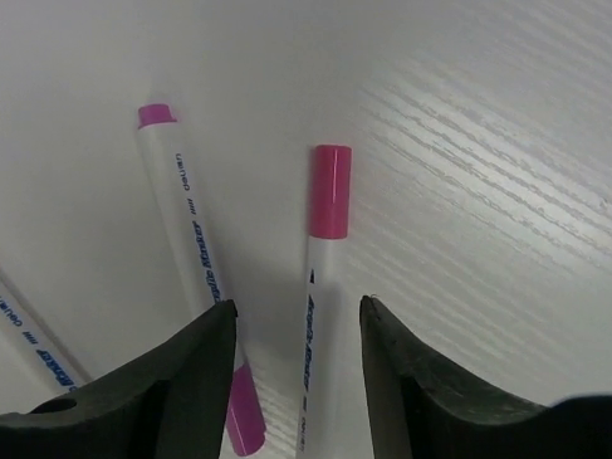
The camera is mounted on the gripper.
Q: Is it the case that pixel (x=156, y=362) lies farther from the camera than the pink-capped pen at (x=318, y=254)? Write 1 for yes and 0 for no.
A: 0
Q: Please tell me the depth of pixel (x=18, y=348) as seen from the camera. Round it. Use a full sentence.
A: The distance from the camera to pixel (x=18, y=348) is 18 centimeters.
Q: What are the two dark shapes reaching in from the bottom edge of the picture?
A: They are the black fingers of your own gripper.
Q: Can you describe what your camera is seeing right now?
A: In dim light, white marker pens, two of them showing pink ends, lie on a pale surface, with black gripper fingers reaching in from below on either side of one pen.
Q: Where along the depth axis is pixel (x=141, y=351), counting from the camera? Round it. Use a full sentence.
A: Measured from the camera, pixel (x=141, y=351) is 18 centimeters away.
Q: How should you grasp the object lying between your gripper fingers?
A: Pinch gently across its narrow barrel.
